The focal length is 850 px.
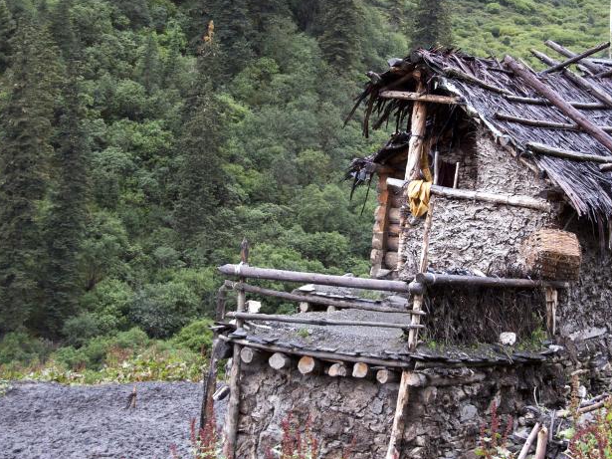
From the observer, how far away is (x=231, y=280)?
989 cm

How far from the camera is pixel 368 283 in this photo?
9.01 m

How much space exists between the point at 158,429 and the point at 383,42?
27.0 m

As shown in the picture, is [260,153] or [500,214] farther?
[260,153]

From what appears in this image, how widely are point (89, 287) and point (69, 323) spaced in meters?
2.30

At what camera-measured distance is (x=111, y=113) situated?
28.4 m

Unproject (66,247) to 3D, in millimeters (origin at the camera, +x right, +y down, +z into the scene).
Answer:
(-6058, 438, 22071)

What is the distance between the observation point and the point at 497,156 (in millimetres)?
10354

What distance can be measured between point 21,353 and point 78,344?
149 centimetres

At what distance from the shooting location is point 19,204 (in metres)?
21.9

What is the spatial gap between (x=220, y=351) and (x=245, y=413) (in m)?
0.76

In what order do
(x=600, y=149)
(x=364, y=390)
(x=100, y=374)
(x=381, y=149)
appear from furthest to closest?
(x=100, y=374)
(x=381, y=149)
(x=600, y=149)
(x=364, y=390)

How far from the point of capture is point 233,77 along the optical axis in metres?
32.9

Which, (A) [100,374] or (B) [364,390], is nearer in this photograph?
(B) [364,390]

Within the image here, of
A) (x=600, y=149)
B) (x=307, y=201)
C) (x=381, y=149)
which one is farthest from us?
(x=307, y=201)

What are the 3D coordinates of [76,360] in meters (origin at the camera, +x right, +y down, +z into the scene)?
(-5.05, 2.89, 19.31)

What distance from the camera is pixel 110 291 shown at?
22451 mm

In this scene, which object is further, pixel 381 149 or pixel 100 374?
pixel 100 374

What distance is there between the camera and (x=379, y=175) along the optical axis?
13.5m

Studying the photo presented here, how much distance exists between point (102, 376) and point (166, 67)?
1532 centimetres

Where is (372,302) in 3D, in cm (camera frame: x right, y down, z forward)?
(82, 88, 1034)

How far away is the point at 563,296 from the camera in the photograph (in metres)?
9.77

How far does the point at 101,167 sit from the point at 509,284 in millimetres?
18798
